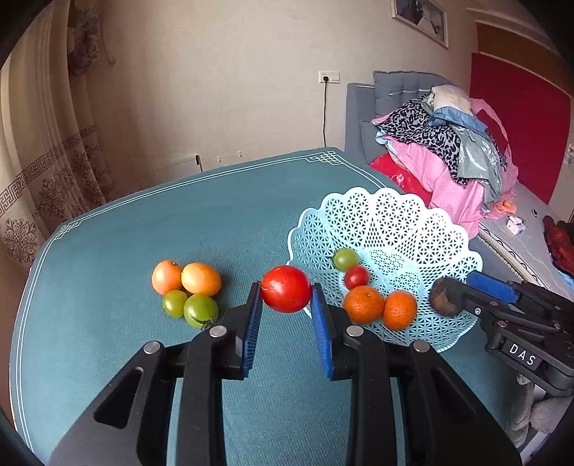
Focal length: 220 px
Operator: 1 cm of clearance, enough for the large red tomato @ (x=286, y=293)? Answer yes or no.
Robot: no
Operator: What's the z-distance of the large red tomato @ (x=286, y=293) from the camera?
Robot: 11.1 cm
